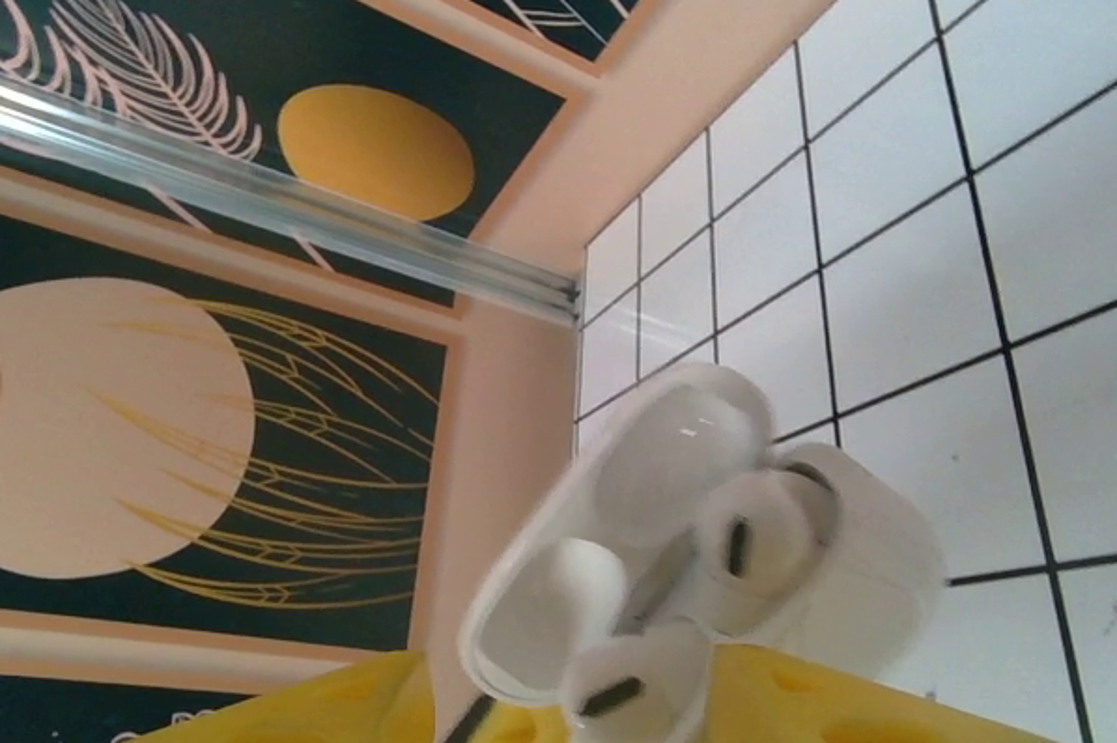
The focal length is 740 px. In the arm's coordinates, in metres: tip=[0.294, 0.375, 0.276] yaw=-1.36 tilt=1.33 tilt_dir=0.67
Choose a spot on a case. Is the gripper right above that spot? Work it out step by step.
Case: at (865, 557)
Where the gripper would land: (630, 693)
Error right in the image: about 0.025 m
Error up in the image: about 0.014 m
Image right, in the arm's axes = (cos(yaw), sin(yaw)) = (cos(-1.36), sin(-1.36)) = (0.209, -0.978)
Image up, in the arm's axes = (-sin(yaw), cos(yaw)) = (0.978, 0.209)
Move = error right * image right + error up * image up = 0.025 * (0.209, -0.978) + 0.014 * (0.978, 0.209) = (0.019, -0.022) m
Target = tip + move = (0.294, 0.375) + (0.019, -0.022) = (0.313, 0.353) m
Length of the move = sqrt(0.019^2 + (-0.022)^2) = 0.029 m
Lined up (within 0.02 m)? 0.029 >= 0.02, so no
